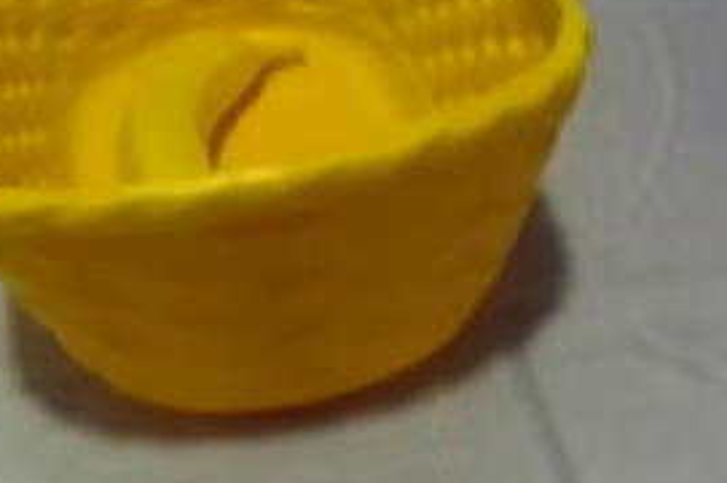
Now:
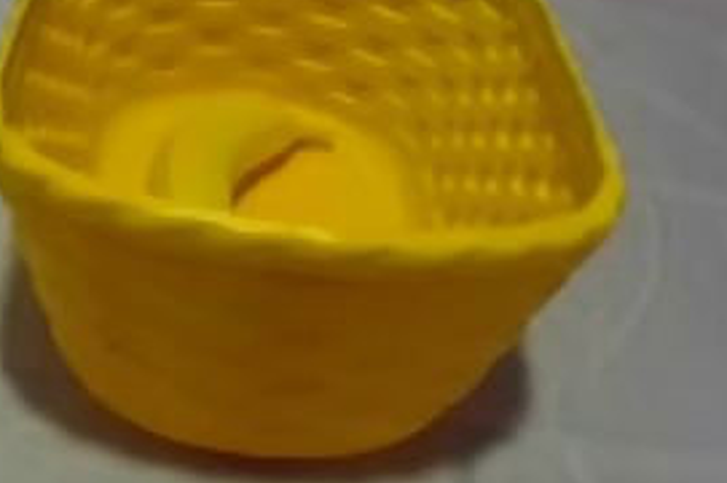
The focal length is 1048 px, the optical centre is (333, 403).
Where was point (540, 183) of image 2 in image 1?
[511, 37]
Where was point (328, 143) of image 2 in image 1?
[299, 57]
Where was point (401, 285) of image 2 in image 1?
[370, 199]
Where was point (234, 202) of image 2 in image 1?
[213, 150]
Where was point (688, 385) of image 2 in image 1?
out of view
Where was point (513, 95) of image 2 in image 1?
out of view
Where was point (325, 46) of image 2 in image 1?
out of view
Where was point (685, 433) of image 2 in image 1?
out of view
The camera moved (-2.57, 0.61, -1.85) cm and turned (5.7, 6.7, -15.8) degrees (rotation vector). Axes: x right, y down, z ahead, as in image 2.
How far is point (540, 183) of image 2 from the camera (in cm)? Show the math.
Match in image 1: (511, 37)
Lens distortion: too large to triangulate
Depth ≈ 33.9 cm
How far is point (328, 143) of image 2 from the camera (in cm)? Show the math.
Match in image 1: (299, 57)
Lens distortion: too large to triangulate
Depth ≈ 43.6 cm
